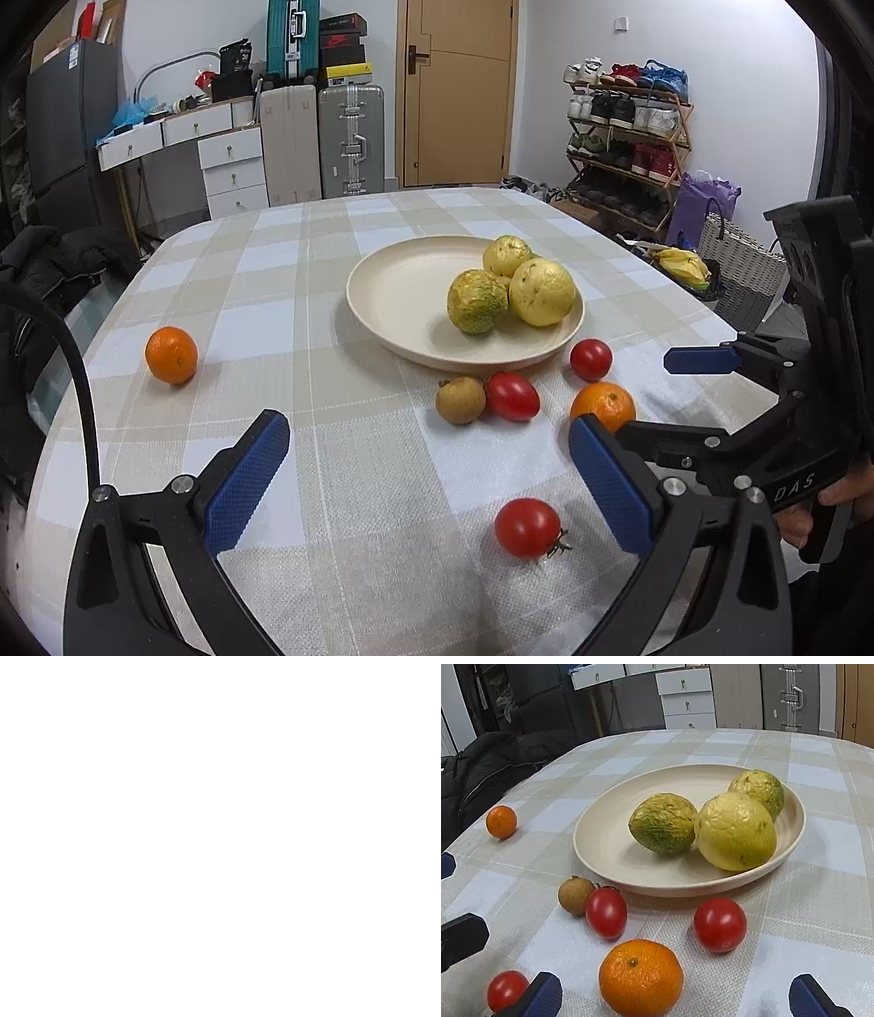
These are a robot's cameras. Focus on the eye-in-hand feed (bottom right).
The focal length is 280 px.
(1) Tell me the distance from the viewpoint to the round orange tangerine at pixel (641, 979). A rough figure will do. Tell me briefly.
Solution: About 0.11 metres from the camera.
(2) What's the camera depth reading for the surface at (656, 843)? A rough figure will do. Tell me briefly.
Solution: Maybe 0.20 metres.
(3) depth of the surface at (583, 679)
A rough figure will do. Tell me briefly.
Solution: 2.14 metres or so.
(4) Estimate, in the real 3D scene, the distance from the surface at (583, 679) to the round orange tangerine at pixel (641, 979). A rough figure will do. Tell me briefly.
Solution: Straight line: 2.61 metres.
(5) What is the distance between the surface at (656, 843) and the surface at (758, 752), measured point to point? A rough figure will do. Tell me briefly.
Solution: Just about 0.30 metres.
